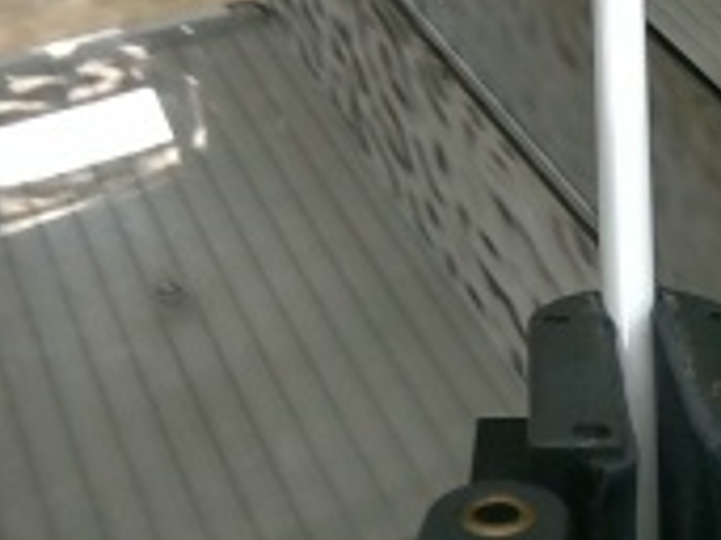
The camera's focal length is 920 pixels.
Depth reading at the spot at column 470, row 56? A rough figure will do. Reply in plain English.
It's about 34 cm away.
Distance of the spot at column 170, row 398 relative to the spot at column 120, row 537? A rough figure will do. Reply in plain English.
Somewhere around 4 cm.
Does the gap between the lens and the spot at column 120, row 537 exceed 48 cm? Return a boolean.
false
